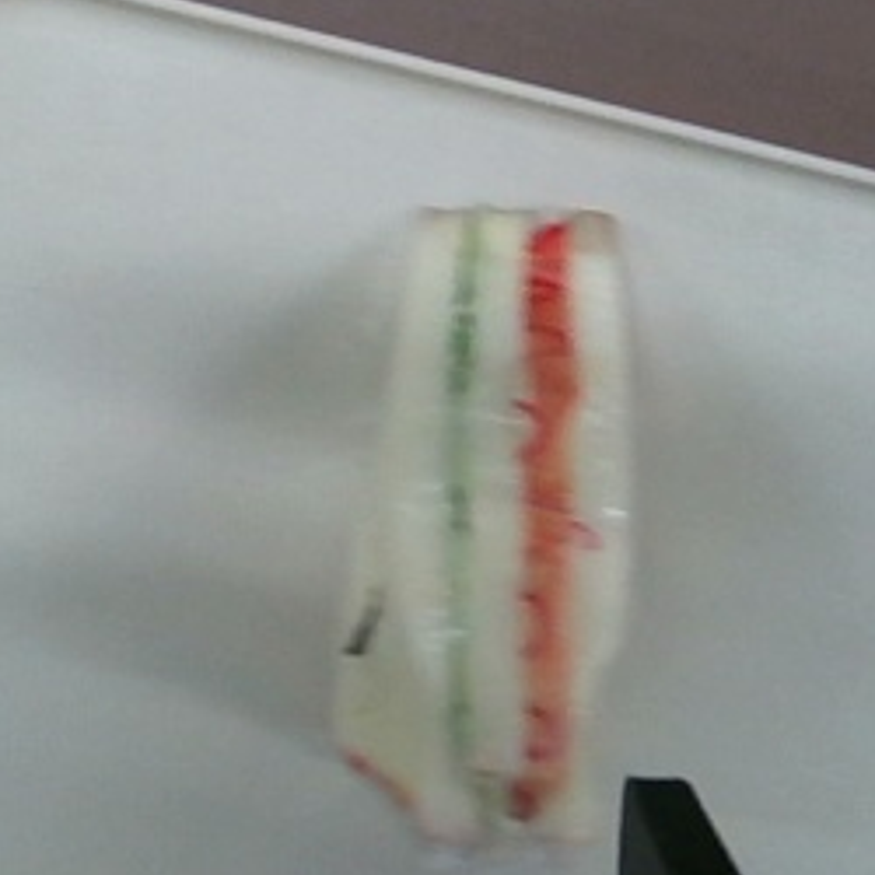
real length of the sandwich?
about 5.0 in

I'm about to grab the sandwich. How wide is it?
about 1.9 in

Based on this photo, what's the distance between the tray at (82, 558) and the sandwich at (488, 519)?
about 5.7 in

